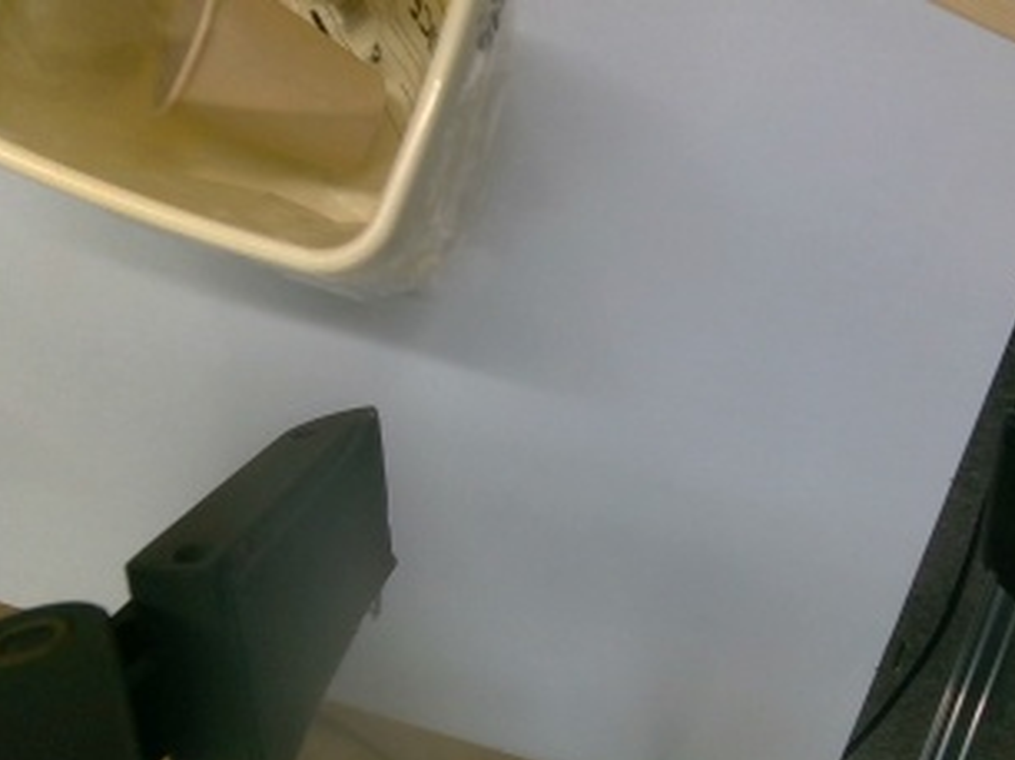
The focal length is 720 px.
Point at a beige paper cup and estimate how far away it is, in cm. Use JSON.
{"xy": [267, 77], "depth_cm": 30.5}
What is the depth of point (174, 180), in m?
0.30
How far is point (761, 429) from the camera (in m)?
0.43
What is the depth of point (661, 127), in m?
0.40
